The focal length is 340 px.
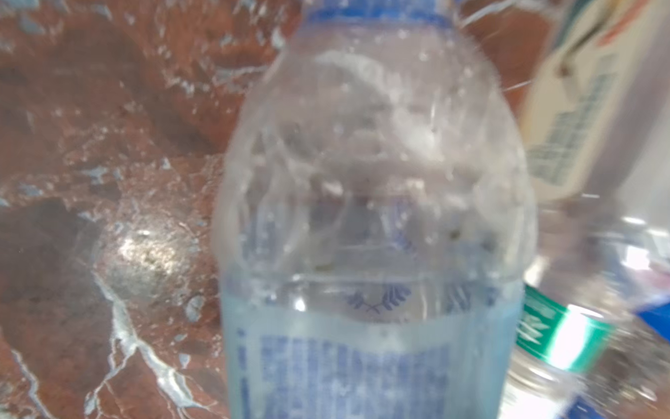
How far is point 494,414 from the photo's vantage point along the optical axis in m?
0.063

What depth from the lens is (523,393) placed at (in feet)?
0.351

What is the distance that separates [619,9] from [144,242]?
14.3 centimetres

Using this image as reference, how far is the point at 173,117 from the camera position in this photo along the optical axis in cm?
10.2

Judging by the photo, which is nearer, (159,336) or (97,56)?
(97,56)

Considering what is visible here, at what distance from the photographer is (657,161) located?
73 millimetres

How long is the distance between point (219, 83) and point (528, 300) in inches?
4.42

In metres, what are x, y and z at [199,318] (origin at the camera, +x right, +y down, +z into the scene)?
(-0.045, 0.035, 0.118)

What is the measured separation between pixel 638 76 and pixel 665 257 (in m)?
0.042

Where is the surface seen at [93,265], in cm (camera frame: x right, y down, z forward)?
(-7.2, 1.6, 10.8)

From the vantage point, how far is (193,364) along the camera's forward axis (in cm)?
12.2

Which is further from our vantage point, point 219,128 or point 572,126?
point 219,128

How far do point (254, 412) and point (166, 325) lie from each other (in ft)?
0.231

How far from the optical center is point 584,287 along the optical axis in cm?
9.0

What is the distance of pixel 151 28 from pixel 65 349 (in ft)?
0.310

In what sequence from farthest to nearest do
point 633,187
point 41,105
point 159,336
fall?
1. point 159,336
2. point 41,105
3. point 633,187

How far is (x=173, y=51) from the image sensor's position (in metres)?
0.098

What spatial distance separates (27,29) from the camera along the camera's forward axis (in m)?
0.091

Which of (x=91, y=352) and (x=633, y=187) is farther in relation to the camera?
(x=91, y=352)

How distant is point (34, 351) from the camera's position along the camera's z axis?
0.363ft

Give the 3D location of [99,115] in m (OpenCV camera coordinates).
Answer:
(-0.064, -0.024, 0.098)

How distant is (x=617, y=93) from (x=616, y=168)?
17 millimetres

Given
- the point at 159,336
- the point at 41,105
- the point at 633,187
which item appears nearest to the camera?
the point at 633,187
